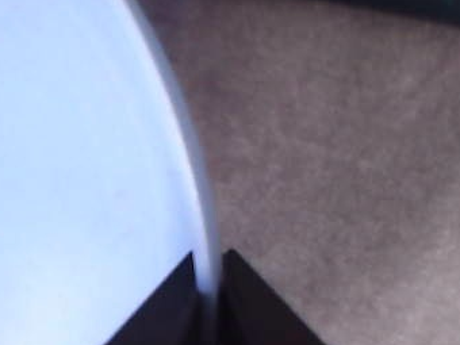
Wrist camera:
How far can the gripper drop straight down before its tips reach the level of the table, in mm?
roughly 116 mm

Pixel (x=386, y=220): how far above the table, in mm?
roughly 0 mm

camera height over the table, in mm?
roughly 236 mm

